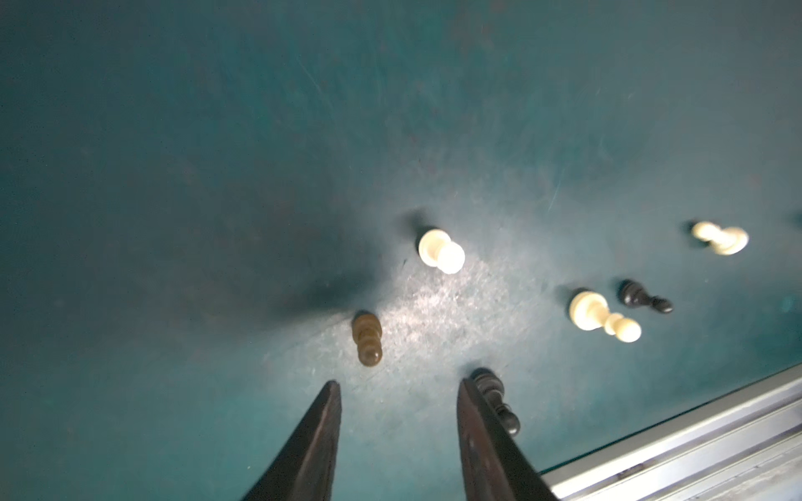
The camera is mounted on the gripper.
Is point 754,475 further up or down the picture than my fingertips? down
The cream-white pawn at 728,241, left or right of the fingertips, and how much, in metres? 0.202 metres right
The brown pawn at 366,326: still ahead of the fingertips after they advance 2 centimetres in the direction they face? yes
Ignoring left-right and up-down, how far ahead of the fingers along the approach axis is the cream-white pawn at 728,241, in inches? around 3.6 inches
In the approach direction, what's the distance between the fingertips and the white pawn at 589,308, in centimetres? around 6.4 centimetres
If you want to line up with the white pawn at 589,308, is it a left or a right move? right
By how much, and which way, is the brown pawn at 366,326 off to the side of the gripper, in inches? 0.6 inches left
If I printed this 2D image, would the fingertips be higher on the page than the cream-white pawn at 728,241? no
